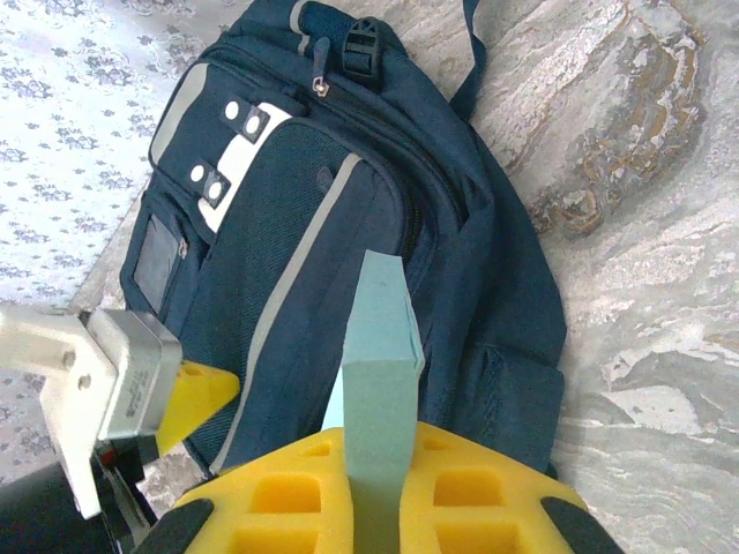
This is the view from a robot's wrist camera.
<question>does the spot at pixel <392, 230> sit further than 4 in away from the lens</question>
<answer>Yes.</answer>
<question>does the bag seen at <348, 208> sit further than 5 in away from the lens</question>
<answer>Yes.</answer>
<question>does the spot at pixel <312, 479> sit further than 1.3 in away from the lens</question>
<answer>Yes.</answer>
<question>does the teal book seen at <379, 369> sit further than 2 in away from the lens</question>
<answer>Yes.</answer>
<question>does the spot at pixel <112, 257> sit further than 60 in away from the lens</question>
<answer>No.</answer>
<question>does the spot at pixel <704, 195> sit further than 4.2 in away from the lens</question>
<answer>Yes.</answer>
